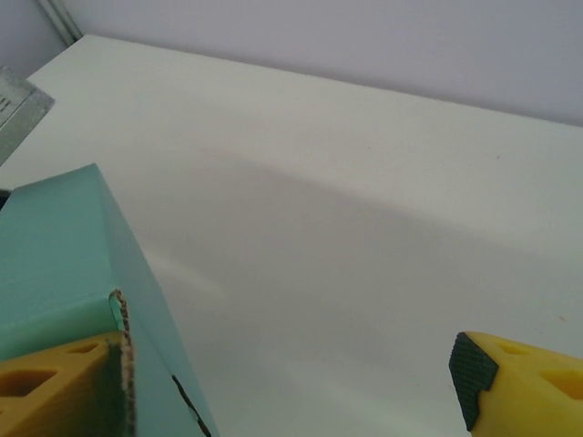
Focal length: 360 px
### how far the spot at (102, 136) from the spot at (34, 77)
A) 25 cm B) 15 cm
A

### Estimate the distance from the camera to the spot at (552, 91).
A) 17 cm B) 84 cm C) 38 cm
C

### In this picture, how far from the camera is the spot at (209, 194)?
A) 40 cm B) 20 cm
A

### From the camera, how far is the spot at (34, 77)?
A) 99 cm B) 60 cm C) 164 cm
B

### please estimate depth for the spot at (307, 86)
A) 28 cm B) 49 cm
B

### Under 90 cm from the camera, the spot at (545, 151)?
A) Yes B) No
A

